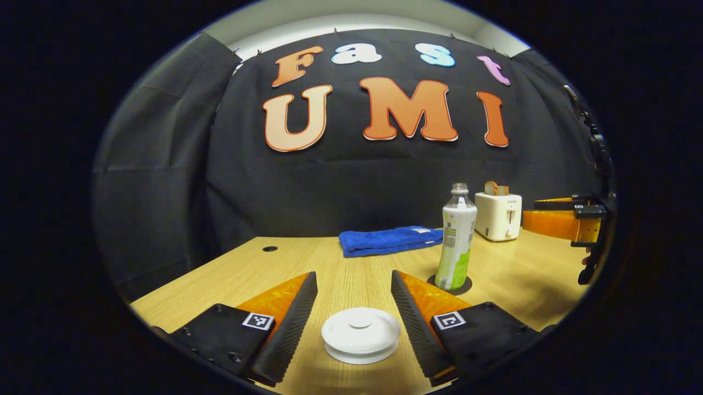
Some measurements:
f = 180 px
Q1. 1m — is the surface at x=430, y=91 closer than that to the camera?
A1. yes

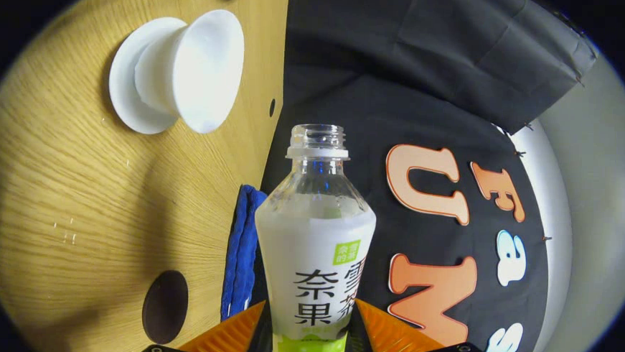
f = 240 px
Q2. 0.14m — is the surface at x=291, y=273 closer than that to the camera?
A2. yes

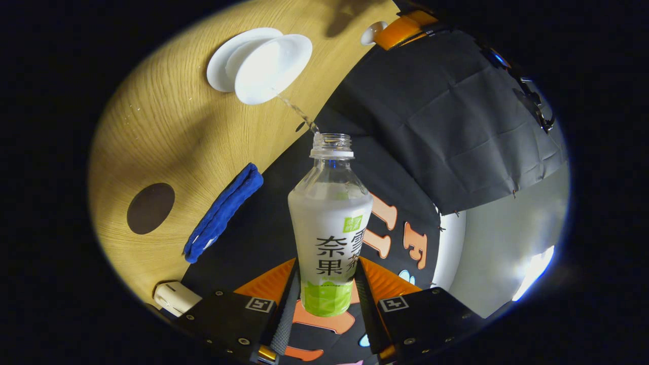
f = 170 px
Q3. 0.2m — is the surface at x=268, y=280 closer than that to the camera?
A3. yes

